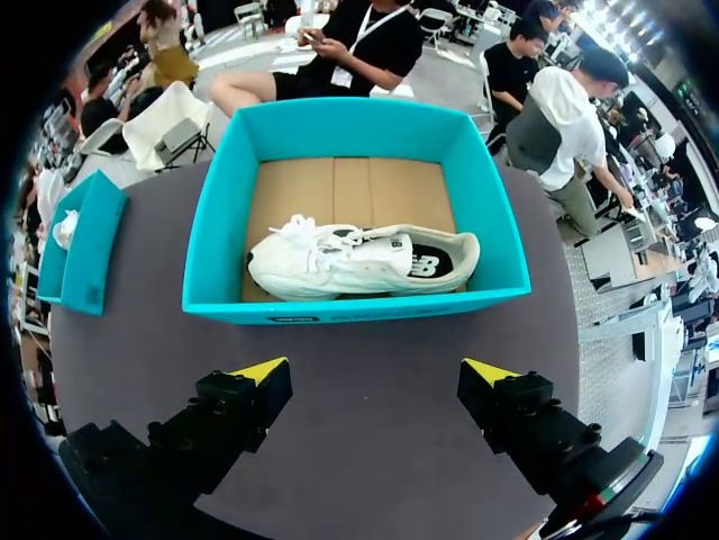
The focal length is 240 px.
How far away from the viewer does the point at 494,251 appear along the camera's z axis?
0.960 feet

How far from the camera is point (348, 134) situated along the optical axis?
0.343m

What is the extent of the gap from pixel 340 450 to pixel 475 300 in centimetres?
28.0

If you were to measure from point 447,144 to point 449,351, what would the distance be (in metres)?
0.359

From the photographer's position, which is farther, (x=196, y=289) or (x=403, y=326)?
(x=403, y=326)

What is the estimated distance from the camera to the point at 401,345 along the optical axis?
1.088 feet

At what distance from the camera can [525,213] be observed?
1.459 feet

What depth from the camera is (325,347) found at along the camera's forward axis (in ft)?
1.038

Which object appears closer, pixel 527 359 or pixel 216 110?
pixel 527 359

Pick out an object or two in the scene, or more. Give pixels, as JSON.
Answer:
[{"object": "white lace-up sneaker", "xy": [360, 262]}]

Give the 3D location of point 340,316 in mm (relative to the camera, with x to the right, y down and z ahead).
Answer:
(-38, 44, 254)

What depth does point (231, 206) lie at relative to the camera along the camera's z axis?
10.87 inches

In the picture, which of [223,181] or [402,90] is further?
[402,90]

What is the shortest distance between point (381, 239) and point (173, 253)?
0.376m

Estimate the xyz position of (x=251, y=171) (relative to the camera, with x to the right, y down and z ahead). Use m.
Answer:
(-0.211, -0.178, 0.332)

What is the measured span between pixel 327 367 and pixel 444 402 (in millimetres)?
184

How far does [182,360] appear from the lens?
27.0 cm

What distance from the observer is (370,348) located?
32.4cm
